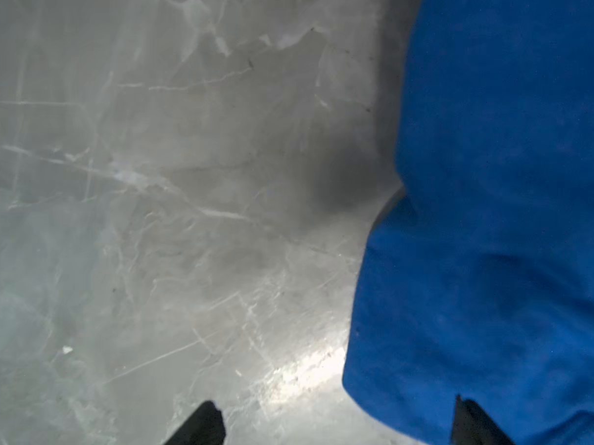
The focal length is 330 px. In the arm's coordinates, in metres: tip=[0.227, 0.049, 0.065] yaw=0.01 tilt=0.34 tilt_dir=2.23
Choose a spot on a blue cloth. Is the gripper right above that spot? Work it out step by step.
Blue cloth: pixel (570, 289)
Where the gripper would land: (350, 333)
Gap right in the image ≈ 0.079 m
Gap up in the image ≈ 0.025 m
Image right, in the arm's axes = (cos(yaw), sin(yaw)) = (cos(0.01), sin(0.01)) = (1.000, 0.010)
Image up, in the arm's axes = (-sin(yaw), cos(yaw)) = (-0.010, 1.000)
Move = gap right · image right + gap up · image up = 0.079 · (1.000, 0.010) + 0.025 · (-0.010, 1.000) = (0.079, 0.026) m
Goal = tip + move = (0.227, 0.049) + (0.079, 0.026) = (0.306, 0.075) m
Length of the move = √(0.079² + 0.026²) = 0.083 m
Lined up (within 0.02 m)? 0.083 ≥ 0.02, so no
